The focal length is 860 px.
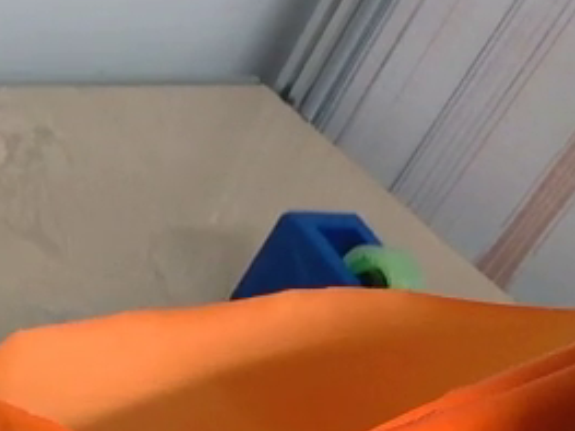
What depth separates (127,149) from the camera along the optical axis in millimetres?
560

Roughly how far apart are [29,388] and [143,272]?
32.7cm

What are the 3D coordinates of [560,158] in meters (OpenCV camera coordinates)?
(0.222, -0.047, 0.711)

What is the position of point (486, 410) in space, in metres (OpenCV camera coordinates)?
(0.029, 0.028, 0.129)

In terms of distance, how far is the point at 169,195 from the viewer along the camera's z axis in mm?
538

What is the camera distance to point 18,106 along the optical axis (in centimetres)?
53.5

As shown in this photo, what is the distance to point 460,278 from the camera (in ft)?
2.122

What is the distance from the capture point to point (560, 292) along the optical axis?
0.724 metres

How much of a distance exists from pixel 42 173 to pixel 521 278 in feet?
1.414

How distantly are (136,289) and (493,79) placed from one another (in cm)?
41.4

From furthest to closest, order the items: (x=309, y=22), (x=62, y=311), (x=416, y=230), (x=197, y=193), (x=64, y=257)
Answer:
(x=309, y=22) → (x=416, y=230) → (x=197, y=193) → (x=64, y=257) → (x=62, y=311)

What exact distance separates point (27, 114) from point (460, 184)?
39.5cm

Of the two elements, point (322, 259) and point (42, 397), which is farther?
point (322, 259)

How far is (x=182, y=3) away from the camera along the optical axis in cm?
73.1

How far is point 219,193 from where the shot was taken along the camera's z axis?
572mm

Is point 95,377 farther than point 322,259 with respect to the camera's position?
No

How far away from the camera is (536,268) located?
0.733 meters

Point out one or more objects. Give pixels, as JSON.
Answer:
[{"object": "paper", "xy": [256, 375]}]
